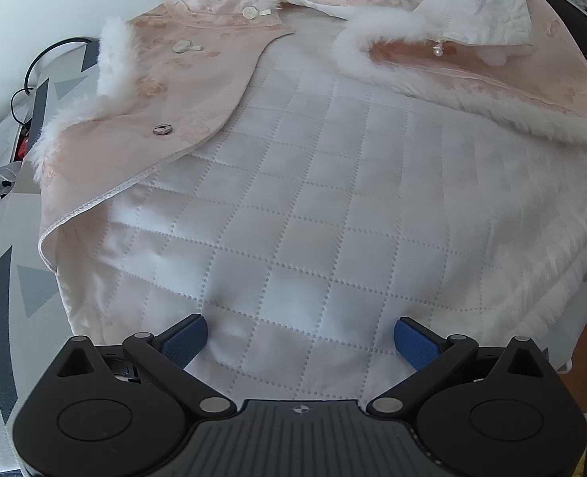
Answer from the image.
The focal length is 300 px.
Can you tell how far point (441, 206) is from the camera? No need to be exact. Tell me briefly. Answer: Approximately 162 millimeters.
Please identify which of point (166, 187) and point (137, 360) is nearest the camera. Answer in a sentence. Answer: Point (137, 360) is closest.
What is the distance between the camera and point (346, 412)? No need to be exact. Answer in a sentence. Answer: I'd estimate 56 millimeters.
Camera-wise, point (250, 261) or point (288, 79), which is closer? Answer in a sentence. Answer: That would be point (250, 261).
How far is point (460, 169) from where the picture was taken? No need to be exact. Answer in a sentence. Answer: It's 175 millimeters away.
